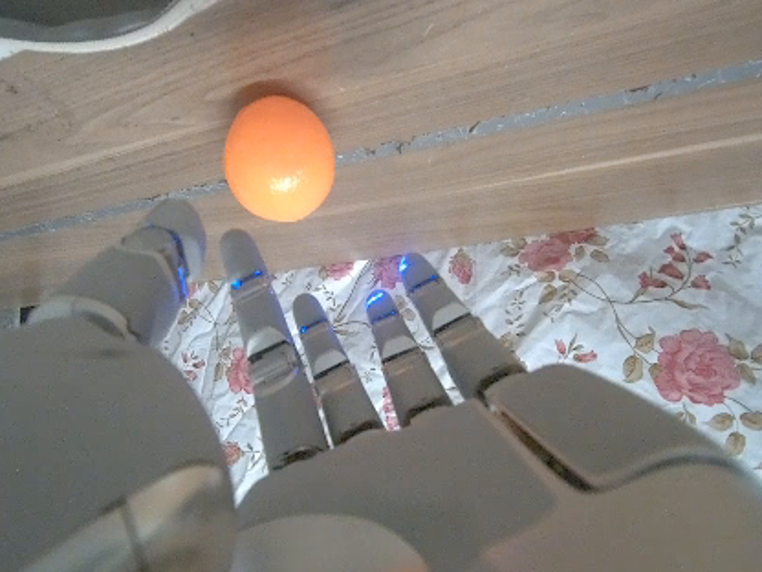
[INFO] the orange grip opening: 2.8 inches.
